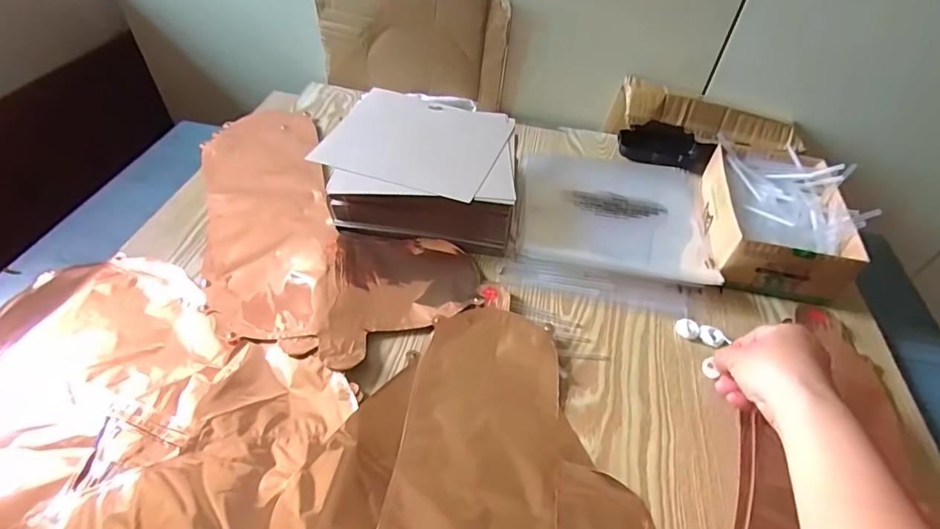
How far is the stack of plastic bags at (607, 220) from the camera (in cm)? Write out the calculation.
Edges: (515, 244), (723, 278)
Actual size ~ 25.7 cm
Size in the image = sqrt((723 - 515)**2 + (278 - 244)**2) = 211 px
Focal length ~ 470 px
Distance = focal length * actual size / size in the image = 470 * 25.7 / 211 = 57.2 cm
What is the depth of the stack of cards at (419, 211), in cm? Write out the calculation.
Edges: (299, 103), (504, 255)
Actual size ~ 30.3 cm
Size in the image = sqrt((504 - 299)**2 + (255 - 103)**2) = 255 px
Distance = focal length * actual size / size in the image = 470 * 30.3 / 255 = 55.8 cm
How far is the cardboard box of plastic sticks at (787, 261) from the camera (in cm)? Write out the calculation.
Edges: (700, 185), (855, 279)
Actual size ~ 21.0 cm
Size in the image = sqrt((855 - 700)**2 + (279 - 185)**2) = 181 px
Distance = focal length * actual size / size in the image = 470 * 21.0 / 181 = 54.5 cm
